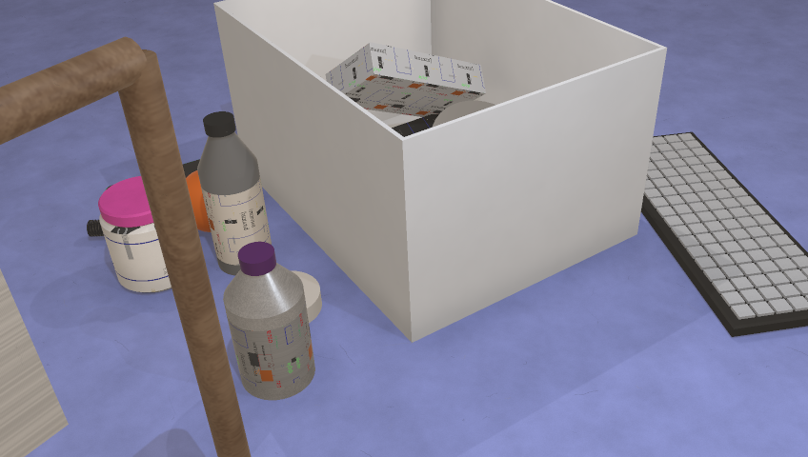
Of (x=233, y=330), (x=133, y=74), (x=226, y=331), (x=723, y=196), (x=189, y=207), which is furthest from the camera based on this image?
(x=723, y=196)

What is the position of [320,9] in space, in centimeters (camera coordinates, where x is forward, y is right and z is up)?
(98.5, -10.3, 27.2)

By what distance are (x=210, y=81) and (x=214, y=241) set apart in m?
0.497

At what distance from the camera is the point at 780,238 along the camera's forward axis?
2.762 feet

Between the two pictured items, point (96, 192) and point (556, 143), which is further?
point (96, 192)

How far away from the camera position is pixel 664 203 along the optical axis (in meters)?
0.904

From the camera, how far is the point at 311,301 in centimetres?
78.6

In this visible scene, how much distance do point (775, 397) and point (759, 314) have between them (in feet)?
0.297

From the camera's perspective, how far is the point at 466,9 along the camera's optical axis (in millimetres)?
1007

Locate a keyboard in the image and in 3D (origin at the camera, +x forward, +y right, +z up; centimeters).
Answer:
(724, 239), at (84.4, 34.0, -1.2)

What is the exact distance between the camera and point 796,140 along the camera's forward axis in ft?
3.408

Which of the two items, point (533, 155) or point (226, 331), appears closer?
point (533, 155)

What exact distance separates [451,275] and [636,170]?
0.239 meters

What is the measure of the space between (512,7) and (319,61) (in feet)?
0.837

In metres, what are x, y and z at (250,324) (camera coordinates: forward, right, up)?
(0.656, -0.127, -0.079)

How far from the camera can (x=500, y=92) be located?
3.300ft

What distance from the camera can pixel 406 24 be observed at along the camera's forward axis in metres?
1.066

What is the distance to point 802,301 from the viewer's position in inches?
29.94
